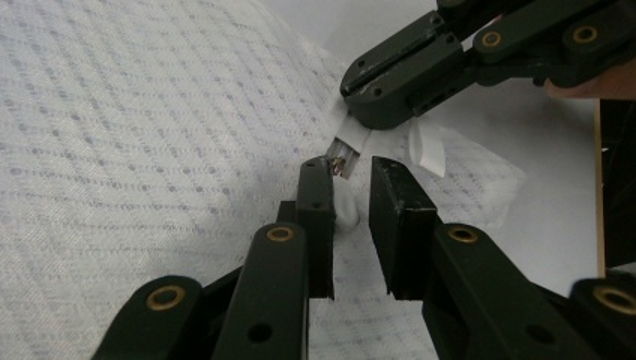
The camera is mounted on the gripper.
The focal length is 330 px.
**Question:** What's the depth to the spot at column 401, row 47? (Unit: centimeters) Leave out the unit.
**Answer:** 10.7

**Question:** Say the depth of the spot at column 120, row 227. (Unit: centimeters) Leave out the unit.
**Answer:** 8.6

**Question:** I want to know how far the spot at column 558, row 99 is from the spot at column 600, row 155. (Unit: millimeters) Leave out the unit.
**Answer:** 39

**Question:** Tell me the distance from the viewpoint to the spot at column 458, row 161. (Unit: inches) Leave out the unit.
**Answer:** 5.3

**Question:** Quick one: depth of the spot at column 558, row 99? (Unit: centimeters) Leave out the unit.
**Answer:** 18.8

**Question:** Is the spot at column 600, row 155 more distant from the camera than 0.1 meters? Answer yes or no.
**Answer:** yes

